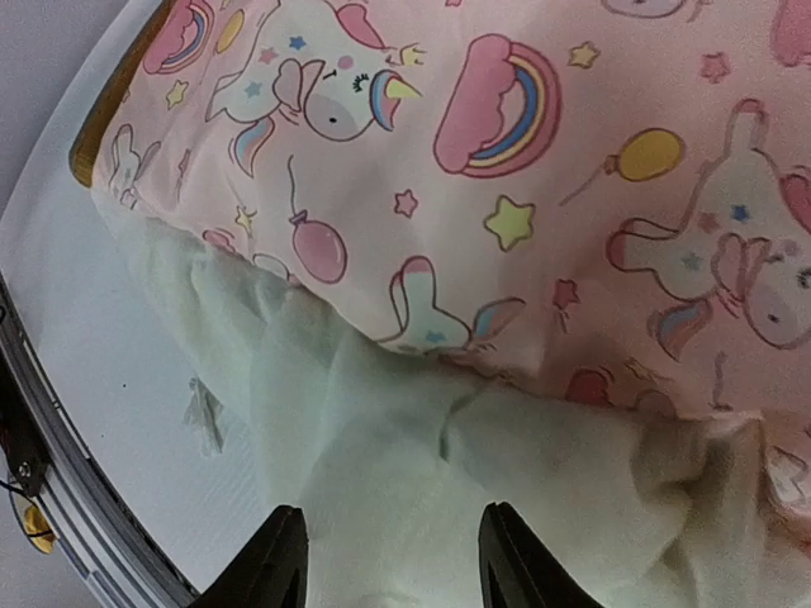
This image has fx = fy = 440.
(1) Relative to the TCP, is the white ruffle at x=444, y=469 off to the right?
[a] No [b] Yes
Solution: [b] Yes
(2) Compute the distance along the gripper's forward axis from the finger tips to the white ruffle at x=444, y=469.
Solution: 22mm
